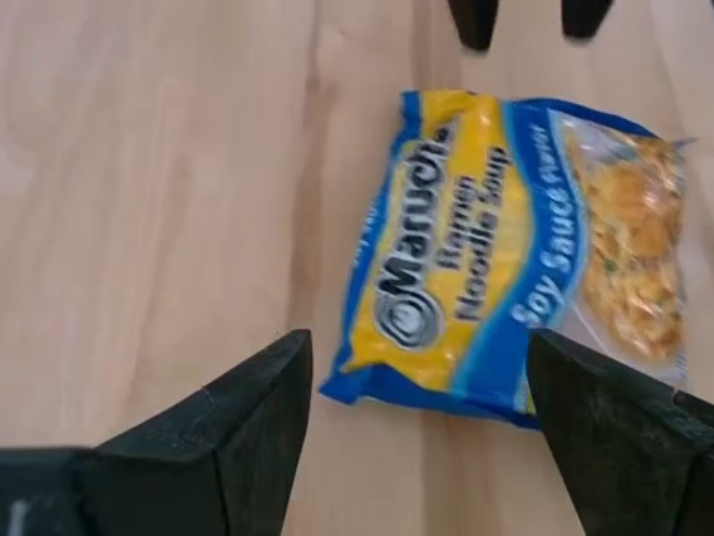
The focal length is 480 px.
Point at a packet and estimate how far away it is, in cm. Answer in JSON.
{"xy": [524, 221], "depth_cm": 15.5}
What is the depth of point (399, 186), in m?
0.158
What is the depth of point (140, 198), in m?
0.173
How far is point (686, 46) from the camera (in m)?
0.263
